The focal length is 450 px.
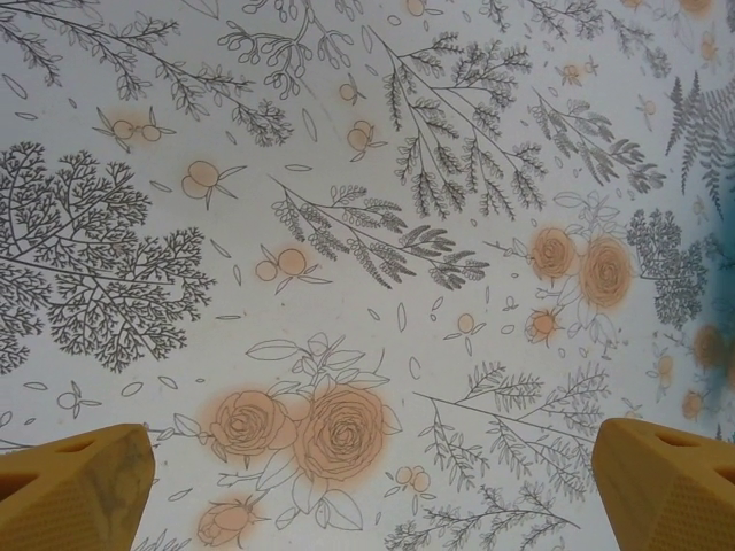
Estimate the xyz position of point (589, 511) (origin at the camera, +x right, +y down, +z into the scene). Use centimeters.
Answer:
(12.9, 13.4, 25.5)

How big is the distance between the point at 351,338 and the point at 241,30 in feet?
0.433

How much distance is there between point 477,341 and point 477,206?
0.066 metres

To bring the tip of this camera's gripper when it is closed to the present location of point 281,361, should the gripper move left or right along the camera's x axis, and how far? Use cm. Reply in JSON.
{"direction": "left", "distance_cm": 3.5}

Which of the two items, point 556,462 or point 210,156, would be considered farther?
point 556,462

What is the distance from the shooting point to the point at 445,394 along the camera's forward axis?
0.706 ft

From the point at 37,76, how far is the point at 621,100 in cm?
28.1

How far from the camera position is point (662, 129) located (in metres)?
0.271

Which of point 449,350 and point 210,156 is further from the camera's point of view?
point 449,350

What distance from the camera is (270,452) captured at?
0.184m

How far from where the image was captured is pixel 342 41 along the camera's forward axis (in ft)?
0.629

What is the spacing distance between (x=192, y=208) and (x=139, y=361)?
60mm

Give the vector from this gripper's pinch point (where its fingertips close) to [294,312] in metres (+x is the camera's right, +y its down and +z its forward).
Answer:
(-0.030, -0.020, 0.093)

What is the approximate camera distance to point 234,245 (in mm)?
176

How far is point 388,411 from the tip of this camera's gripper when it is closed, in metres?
0.114

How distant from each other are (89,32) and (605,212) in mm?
257

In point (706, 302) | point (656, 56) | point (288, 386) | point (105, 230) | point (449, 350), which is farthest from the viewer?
point (706, 302)

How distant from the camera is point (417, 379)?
209mm

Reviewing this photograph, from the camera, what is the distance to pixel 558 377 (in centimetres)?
24.3

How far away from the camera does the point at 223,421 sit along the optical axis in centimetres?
17.6

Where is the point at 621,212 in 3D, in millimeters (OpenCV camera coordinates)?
(150, -36, 259)

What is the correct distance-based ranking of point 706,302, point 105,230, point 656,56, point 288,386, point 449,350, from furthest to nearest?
1. point 706,302
2. point 656,56
3. point 449,350
4. point 288,386
5. point 105,230

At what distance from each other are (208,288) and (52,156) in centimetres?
6.8

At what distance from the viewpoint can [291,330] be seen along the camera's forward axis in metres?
0.186

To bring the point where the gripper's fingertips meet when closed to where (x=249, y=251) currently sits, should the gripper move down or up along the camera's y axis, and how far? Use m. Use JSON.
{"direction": "up", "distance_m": 0.044}

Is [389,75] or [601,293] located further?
[601,293]

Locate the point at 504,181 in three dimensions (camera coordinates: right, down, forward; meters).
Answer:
(0.071, -0.047, 0.226)
